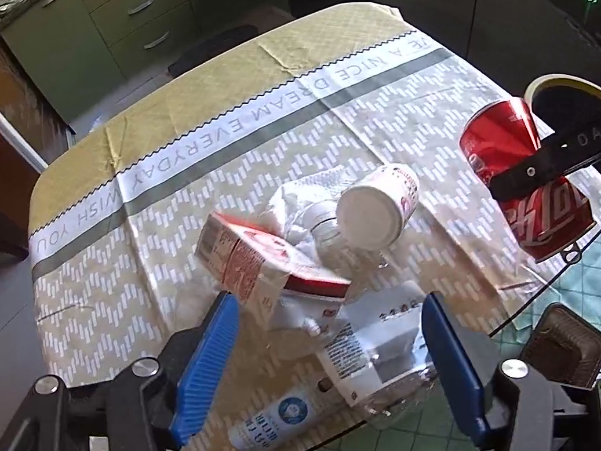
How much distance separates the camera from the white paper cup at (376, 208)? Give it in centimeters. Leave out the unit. 22.8
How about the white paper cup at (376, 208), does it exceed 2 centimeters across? Yes
